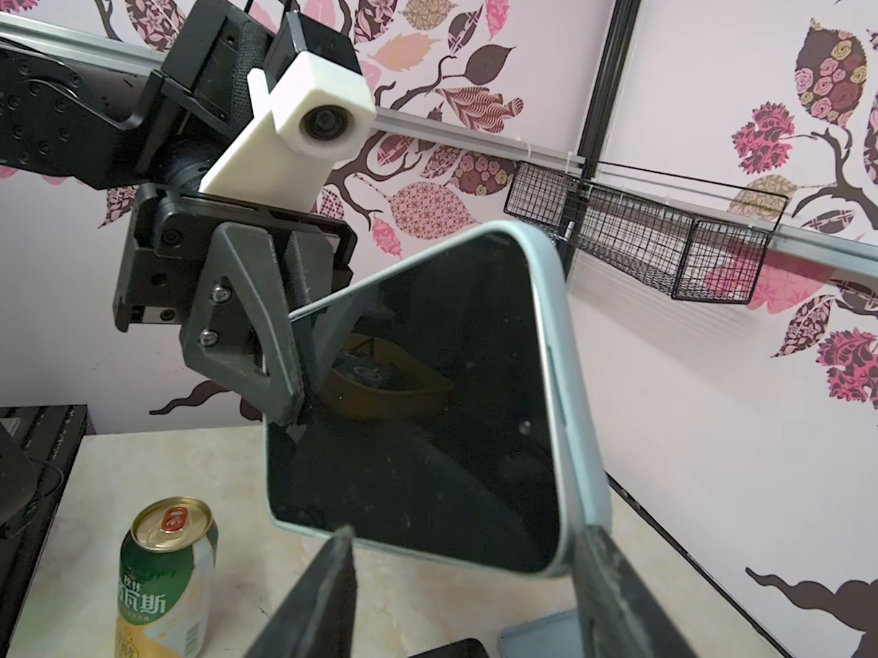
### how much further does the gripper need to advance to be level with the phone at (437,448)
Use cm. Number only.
3.1

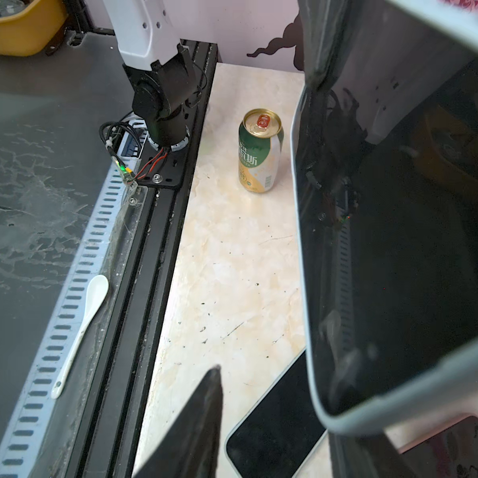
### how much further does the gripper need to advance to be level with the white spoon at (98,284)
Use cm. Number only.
21.3

